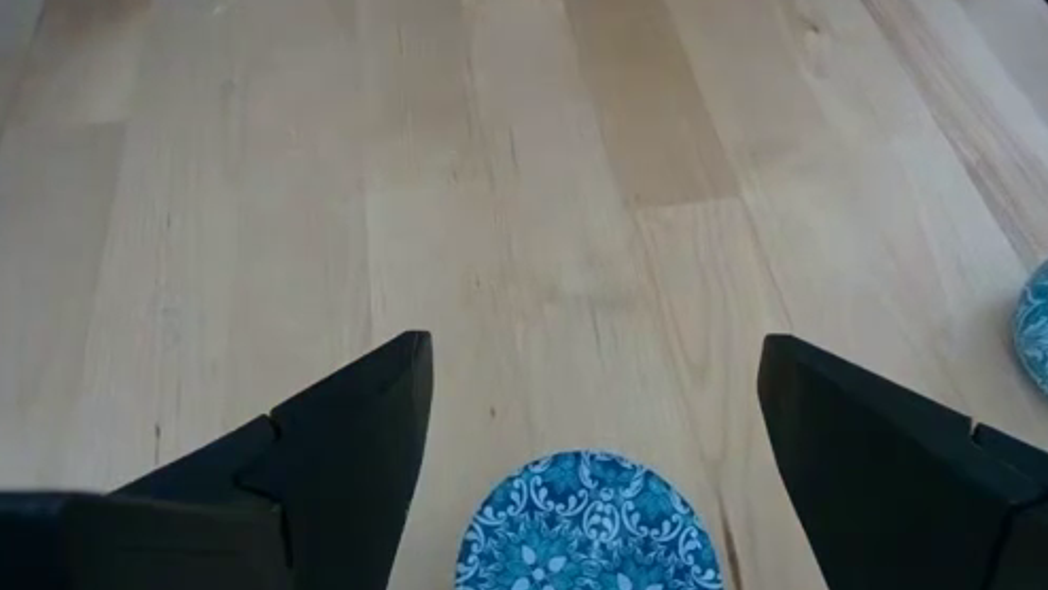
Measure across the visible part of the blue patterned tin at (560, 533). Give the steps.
True size ≈ 5.8 cm
Edge pixels: (465, 533), (707, 533)
Apparent size = 707 - 465 = 242 px
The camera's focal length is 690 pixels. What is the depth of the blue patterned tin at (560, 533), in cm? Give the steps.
Depth = focal length × true size / apparent size = 690 × 5.8 / 242 = 16.5 cm
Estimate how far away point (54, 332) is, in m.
0.230
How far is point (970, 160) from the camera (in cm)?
28.1
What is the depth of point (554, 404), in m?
0.222
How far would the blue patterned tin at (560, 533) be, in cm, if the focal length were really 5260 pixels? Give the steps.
Depth = focal length × true size / apparent size = 5260 × 5.8 / 242 = 126.1 cm
